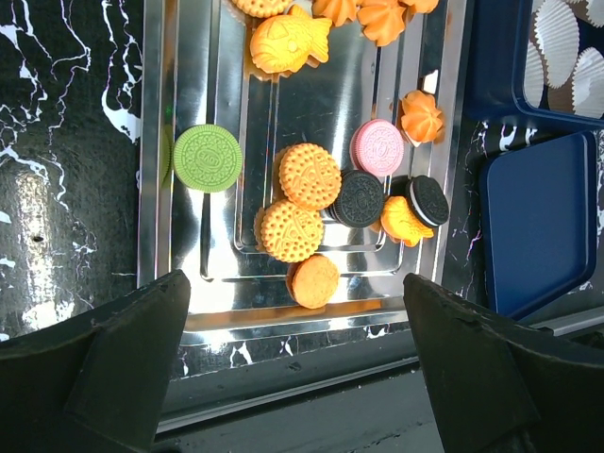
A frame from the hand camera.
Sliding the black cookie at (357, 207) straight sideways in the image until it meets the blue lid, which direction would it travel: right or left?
right
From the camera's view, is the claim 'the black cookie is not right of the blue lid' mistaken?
no
